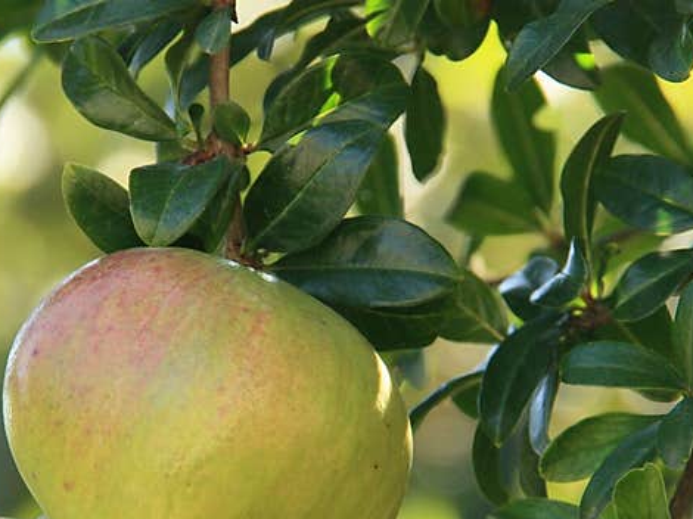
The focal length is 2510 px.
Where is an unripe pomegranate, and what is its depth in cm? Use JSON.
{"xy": [196, 444], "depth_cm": 42.3}
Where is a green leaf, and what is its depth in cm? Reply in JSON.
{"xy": [373, 266], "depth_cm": 45.4}
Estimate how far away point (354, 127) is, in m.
0.447
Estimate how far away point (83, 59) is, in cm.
45.5
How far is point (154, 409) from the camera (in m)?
0.424
